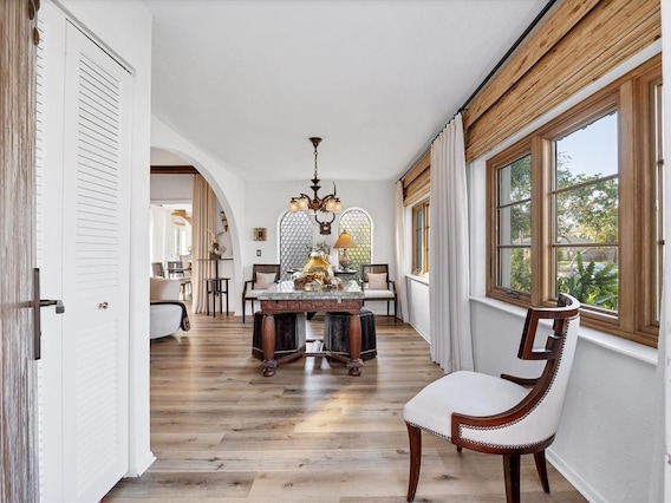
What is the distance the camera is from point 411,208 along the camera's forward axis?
590 centimetres

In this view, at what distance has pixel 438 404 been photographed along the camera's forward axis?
153cm

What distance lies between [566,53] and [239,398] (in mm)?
3189

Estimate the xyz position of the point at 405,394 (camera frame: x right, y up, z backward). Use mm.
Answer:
(598, -1214, -2833)

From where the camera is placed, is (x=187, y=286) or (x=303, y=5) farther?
(x=187, y=286)

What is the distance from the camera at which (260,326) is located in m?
3.79

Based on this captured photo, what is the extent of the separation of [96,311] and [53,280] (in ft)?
0.89

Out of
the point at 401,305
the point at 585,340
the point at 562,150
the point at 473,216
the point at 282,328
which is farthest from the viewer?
the point at 401,305

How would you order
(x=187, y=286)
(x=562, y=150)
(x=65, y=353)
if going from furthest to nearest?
(x=187, y=286) > (x=562, y=150) > (x=65, y=353)

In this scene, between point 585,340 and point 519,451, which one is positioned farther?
point 585,340

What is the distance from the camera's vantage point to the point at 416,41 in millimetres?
2117

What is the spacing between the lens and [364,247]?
6726mm

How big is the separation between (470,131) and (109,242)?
2819 millimetres

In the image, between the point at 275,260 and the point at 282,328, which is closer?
the point at 282,328

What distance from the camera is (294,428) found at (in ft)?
7.61

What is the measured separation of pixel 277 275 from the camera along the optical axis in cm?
644

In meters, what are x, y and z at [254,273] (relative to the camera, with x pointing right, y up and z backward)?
(-1.53, -0.41, -6.39)

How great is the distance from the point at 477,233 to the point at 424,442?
1.76m

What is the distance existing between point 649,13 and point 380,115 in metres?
2.20

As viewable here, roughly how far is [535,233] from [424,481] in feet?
5.49

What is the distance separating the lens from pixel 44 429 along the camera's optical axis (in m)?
1.27

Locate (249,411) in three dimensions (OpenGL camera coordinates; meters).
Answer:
(-0.65, -1.22, -2.56)

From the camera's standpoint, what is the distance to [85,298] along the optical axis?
148 centimetres
